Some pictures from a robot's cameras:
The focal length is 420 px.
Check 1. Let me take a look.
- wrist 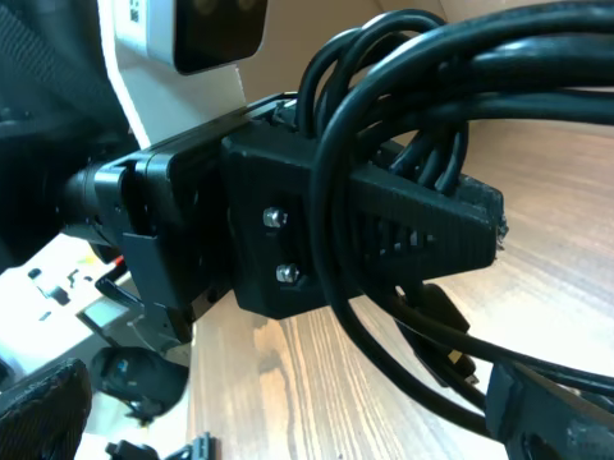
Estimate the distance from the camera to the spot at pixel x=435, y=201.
11.0 cm
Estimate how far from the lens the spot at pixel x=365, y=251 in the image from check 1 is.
12.6 cm
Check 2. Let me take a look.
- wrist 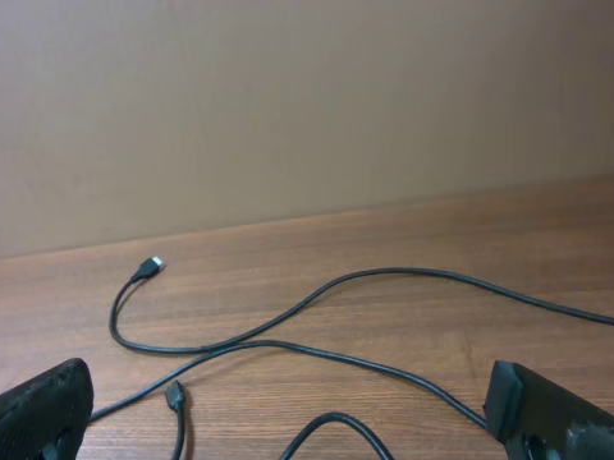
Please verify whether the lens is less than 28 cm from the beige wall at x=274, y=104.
no
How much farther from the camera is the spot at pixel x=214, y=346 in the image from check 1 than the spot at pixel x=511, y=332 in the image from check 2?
43.9 cm
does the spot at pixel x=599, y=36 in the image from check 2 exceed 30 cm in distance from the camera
yes
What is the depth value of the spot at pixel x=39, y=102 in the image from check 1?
16.7 cm
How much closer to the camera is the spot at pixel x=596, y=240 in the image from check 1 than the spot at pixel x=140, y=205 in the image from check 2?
16.9 cm
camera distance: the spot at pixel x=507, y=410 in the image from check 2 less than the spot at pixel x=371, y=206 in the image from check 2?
yes
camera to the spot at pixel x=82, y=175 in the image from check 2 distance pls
65.4 cm
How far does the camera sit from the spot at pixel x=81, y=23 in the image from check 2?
54.9 cm
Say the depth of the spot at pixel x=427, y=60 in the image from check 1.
8.9 cm
